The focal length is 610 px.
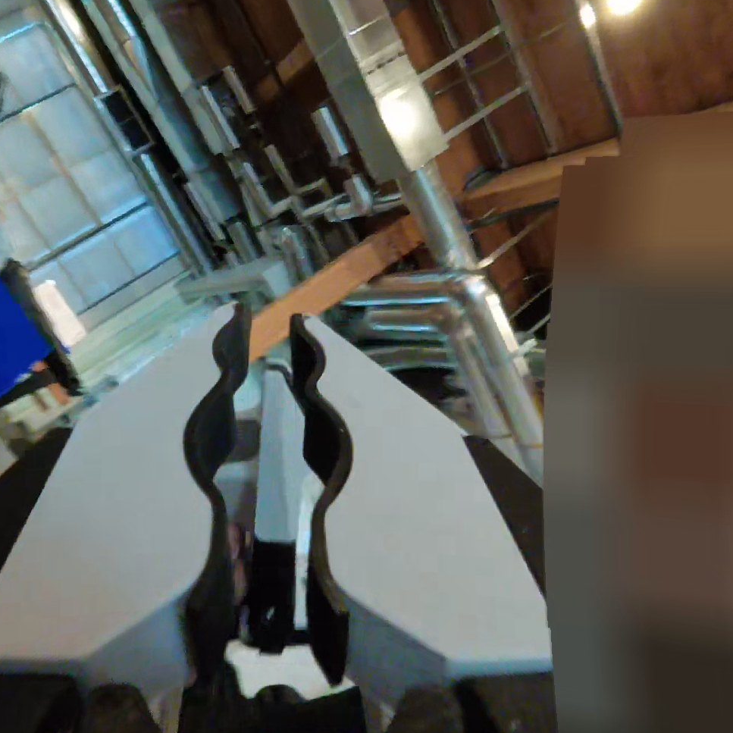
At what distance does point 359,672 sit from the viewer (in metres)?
0.073

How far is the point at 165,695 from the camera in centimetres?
6.8

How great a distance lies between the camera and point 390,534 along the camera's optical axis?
0.080 metres

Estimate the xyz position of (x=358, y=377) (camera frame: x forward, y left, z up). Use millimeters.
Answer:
(110, 3, -2)

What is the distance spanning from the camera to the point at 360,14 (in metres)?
2.790

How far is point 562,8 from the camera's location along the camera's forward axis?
2933 millimetres

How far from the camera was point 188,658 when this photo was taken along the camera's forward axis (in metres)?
0.067

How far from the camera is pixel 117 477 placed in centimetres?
8.3

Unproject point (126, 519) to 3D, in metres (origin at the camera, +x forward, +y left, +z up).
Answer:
(0.077, 0.032, -0.020)

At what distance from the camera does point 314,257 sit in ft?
15.743

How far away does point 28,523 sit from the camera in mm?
74
